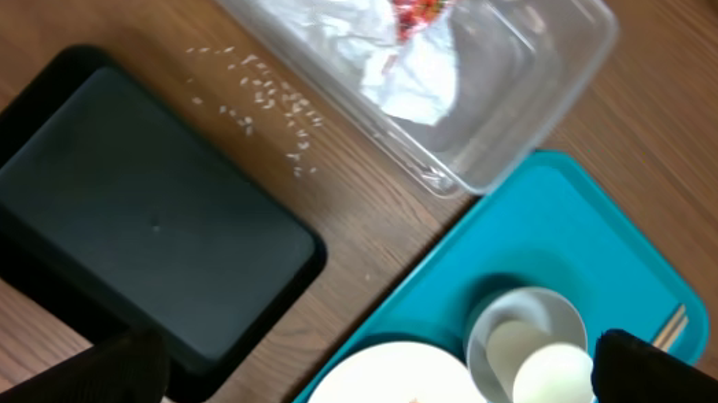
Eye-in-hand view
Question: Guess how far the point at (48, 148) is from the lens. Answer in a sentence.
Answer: Its depth is about 15.6 inches.

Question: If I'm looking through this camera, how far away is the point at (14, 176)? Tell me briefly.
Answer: About 15.6 inches.

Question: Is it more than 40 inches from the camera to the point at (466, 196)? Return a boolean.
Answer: False

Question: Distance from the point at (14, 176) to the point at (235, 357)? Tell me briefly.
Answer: Estimated: 9.8 inches.

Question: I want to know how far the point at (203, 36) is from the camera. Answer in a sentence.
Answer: I'd estimate 15.9 inches.

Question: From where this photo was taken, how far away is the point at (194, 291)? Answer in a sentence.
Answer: Its depth is about 16.5 inches.

